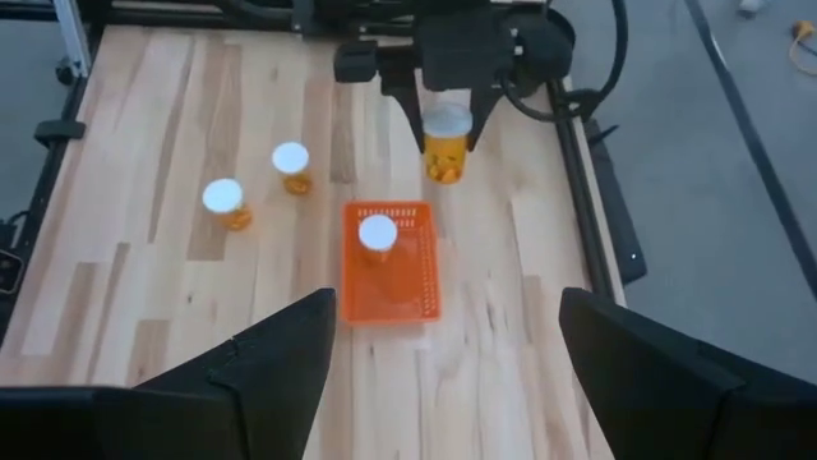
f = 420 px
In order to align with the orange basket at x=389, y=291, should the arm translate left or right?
left
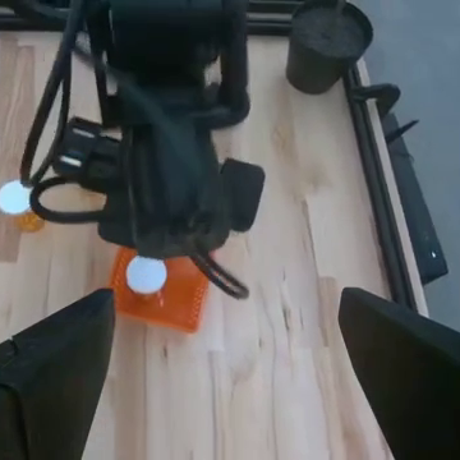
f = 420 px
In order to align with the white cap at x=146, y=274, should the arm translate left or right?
left
